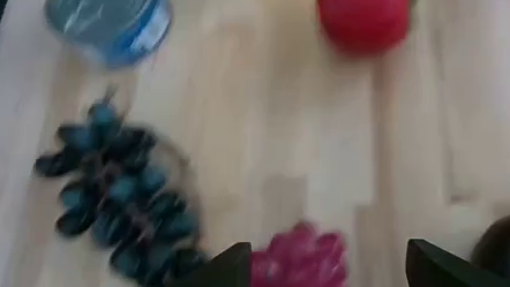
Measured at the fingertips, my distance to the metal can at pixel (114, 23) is 26.2 centimetres.
